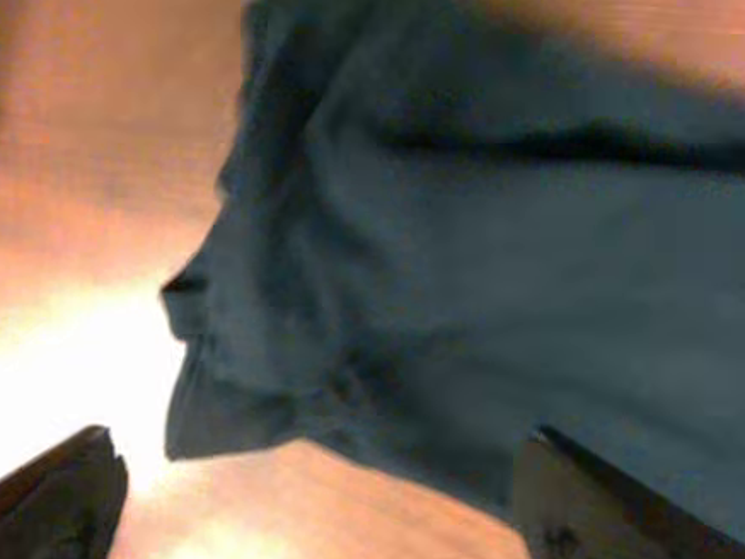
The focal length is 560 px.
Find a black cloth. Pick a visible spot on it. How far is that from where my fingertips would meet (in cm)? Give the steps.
Where the fingertips would meet: at (316, 487), depth ≈ 9.5 cm
Black cloth: at (536, 241), depth ≈ 18.1 cm
Ahead = object depth - fingertip depth = 18.1 - 9.5 = 8.6 cm
Right of the fingertips ≈ 7.2 cm
Down from the fingertips ≈ -4.9 cm
Straight-line distance = √(ahead² + right² + down²) = √(8.6² + 7.2² + (-4.9)²) = 12.2 cm
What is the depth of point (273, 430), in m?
0.258
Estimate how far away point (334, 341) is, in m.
0.228
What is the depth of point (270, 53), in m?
0.223
